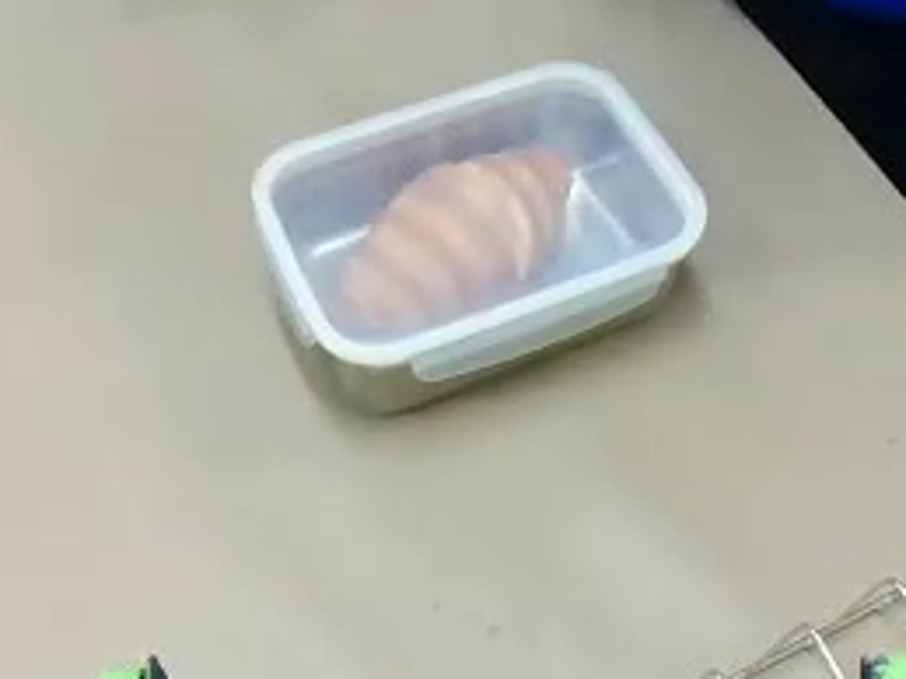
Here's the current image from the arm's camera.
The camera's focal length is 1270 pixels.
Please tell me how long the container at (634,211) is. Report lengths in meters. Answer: 0.20 m or so.
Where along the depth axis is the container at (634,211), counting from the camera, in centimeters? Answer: Estimated at 62 cm.
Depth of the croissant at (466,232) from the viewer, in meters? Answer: The camera is 0.61 m from the croissant at (466,232).
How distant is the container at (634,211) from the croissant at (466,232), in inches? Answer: roughly 3 in
